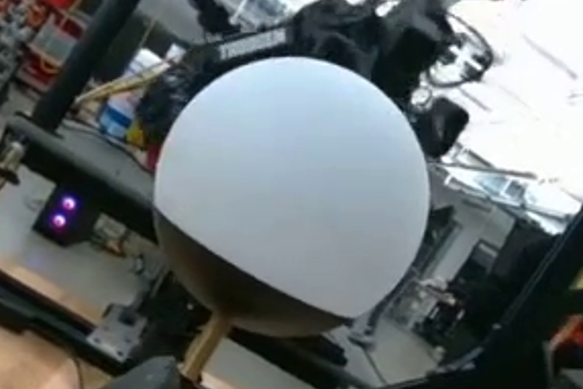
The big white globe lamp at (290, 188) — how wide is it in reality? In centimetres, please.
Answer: 20.9
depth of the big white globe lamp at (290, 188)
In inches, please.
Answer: 18.5
